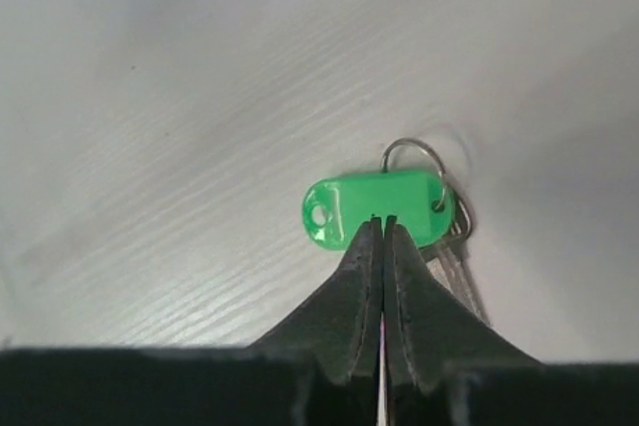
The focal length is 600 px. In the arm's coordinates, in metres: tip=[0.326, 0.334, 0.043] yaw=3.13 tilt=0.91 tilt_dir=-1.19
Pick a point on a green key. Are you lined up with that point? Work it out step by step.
Green key: pixel (407, 194)
Spot straight below the gripper: (430, 216)
Error right in the picture: about -0.003 m
Error up in the picture: about 0.007 m
Picture right, in the arm's axes = (cos(yaw), sin(yaw)) = (cos(3.13), sin(3.13)) = (-1.000, 0.012)
Picture up, in the arm's axes = (-sin(yaw), cos(yaw)) = (-0.012, -1.000)
Move = error right * picture right + error up * picture up = -0.003 * (-1.000, 0.012) + 0.007 * (-0.012, -1.000) = (0.003, -0.007) m
Goal = tip + move = (0.326, 0.334) + (0.003, -0.007) = (0.329, 0.327) m
Distance to move = sqrt(0.003^2 + (-0.007)^2) = 0.008 m
Lined up (within 0.02 m)? 0.008 < 0.02, so yes
